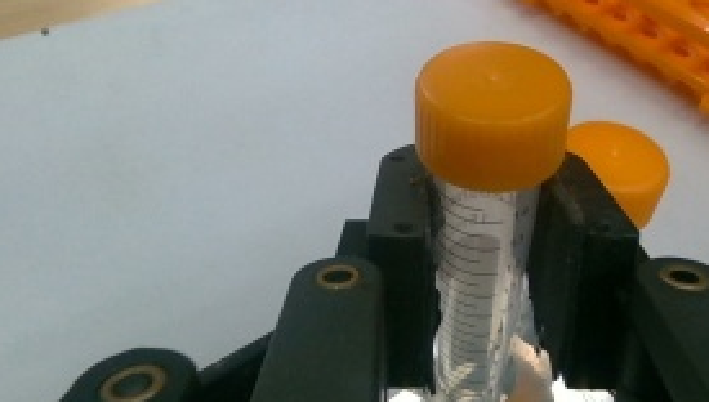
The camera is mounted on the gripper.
How far off is the spot at (251, 140) from the spot at (674, 45) in millimetres? Return JSON.
Answer: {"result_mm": 242}
For my depth test, please say which of the spot at (478, 289) and the spot at (251, 140) is the farther object. Return JSON.
Answer: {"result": "spot at (251, 140)"}
What distance is the spot at (176, 143) from the camera at in millimetres? Return JSON.
Answer: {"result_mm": 283}
Out of the spot at (674, 45) and the spot at (398, 333), which is closer in? Return JSON.
Answer: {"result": "spot at (398, 333)"}
Quick one: depth of the spot at (274, 207) in millimetres? Return JSON.
Answer: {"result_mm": 256}
Tell me how far into the scene the spot at (274, 307) sits, measured from the camera. Measure in millimetres. Return JSON.
Answer: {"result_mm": 223}
